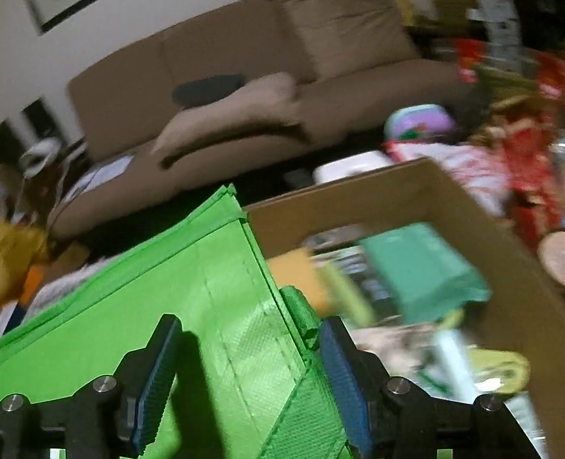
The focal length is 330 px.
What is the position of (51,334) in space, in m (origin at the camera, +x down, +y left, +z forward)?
(0.064, 0.140, 0.155)

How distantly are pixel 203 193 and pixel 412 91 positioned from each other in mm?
858

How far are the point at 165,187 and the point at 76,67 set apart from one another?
1101mm

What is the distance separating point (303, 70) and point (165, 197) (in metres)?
0.903

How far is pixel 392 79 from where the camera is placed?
3.785 feet

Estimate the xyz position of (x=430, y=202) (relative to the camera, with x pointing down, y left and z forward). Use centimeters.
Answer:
(-3.2, -17.8, 36.3)

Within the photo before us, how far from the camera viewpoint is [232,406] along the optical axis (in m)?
0.109

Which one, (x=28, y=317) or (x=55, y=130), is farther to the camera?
(x=55, y=130)

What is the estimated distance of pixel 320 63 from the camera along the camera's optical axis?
139.7 cm

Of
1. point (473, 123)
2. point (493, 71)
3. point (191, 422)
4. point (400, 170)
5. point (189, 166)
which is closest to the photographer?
point (191, 422)

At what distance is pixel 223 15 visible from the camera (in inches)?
53.50

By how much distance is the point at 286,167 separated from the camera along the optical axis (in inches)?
43.02

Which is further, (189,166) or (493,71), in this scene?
(189,166)

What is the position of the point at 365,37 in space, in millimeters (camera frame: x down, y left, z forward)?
(-899, -414, 1315)

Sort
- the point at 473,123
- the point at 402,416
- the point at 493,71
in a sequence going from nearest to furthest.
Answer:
the point at 402,416 → the point at 493,71 → the point at 473,123

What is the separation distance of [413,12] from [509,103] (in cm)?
171.7

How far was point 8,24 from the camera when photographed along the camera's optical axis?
111.4 cm

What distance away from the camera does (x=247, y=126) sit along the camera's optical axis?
3.264 ft

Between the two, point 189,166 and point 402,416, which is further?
point 189,166

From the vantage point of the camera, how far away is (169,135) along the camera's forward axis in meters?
1.041

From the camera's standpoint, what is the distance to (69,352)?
0.141m

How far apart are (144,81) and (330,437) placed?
1687 millimetres

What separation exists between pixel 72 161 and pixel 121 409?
174.3cm
